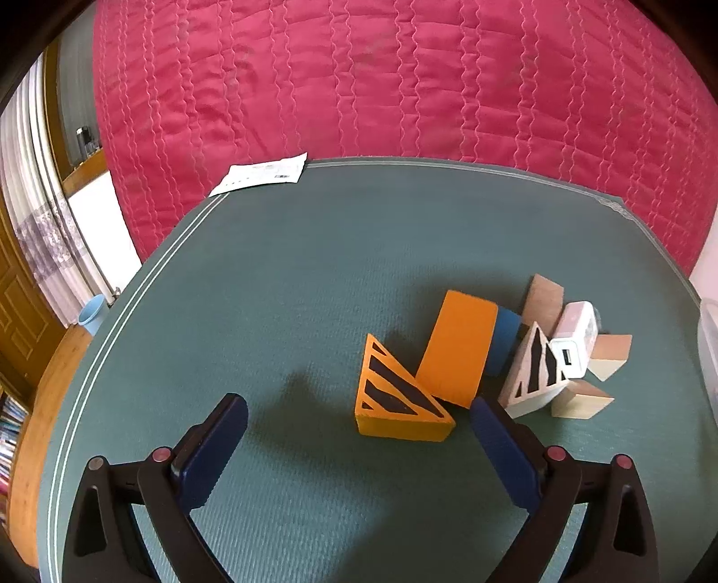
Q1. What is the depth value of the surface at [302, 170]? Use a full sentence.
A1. The distance from the camera to the surface at [302, 170] is 15.0 inches.

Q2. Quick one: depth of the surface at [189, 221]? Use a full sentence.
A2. The estimated depth of the surface at [189, 221] from the camera is 11.9 inches.

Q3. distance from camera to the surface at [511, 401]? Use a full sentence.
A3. Along the camera's viewing axis, the surface at [511, 401] is 4.1 inches out.

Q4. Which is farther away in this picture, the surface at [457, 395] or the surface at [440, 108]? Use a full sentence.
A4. Depth comparison of the surface at [457, 395] and the surface at [440, 108]: the farther is the surface at [440, 108].

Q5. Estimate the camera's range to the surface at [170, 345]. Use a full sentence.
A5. Looking through the camera, the surface at [170, 345] is about 6.7 inches away.

